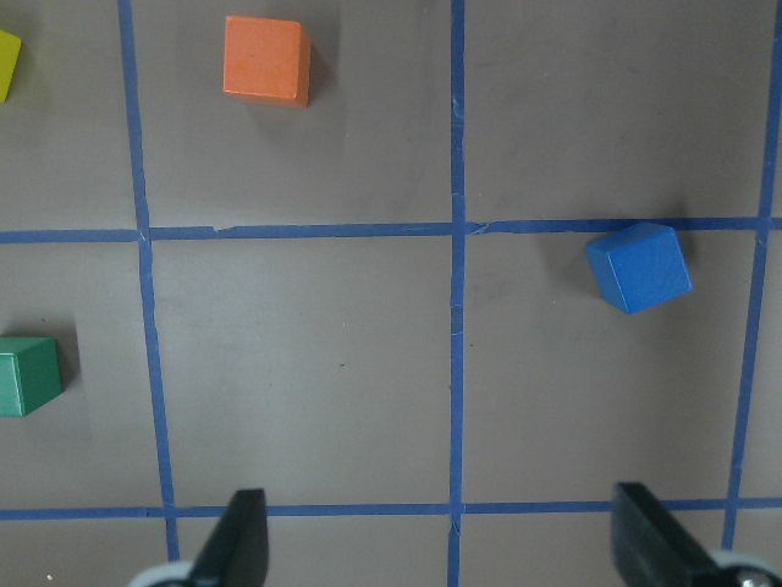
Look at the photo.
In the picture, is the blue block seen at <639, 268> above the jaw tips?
yes

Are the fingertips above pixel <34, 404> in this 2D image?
no

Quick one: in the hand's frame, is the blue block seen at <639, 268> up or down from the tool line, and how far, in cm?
up 5.4 cm

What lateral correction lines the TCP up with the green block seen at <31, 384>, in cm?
left 28.6 cm

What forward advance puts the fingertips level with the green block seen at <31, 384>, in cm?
26.3 cm

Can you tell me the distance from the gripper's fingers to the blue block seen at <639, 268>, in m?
0.292 m

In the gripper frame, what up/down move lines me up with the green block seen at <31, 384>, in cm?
down 3.5 cm

